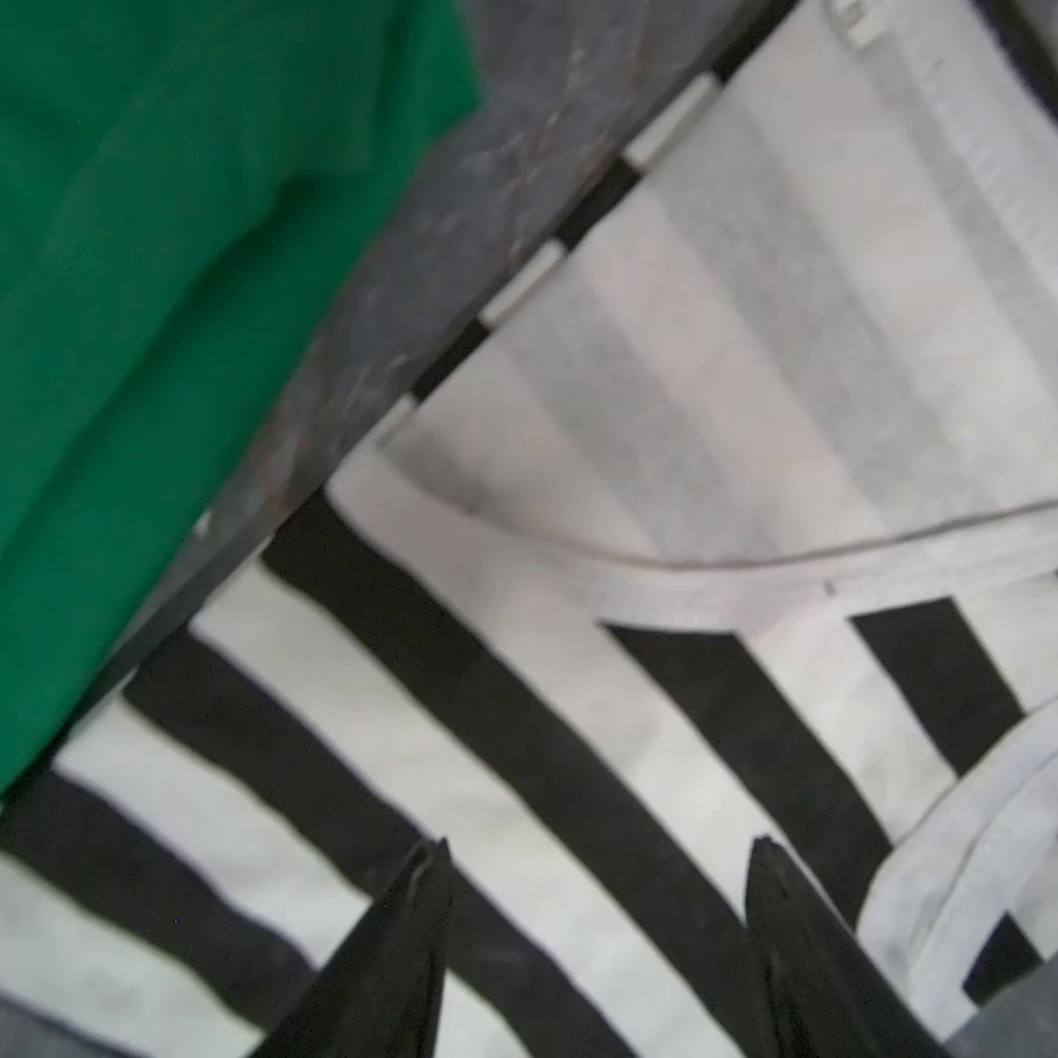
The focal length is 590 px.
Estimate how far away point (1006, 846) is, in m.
0.139
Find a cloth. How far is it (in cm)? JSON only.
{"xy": [94, 196], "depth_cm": 9.9}
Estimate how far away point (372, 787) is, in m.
0.130
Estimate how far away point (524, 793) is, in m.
0.132
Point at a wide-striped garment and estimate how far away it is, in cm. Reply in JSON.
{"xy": [841, 534], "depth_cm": 12.5}
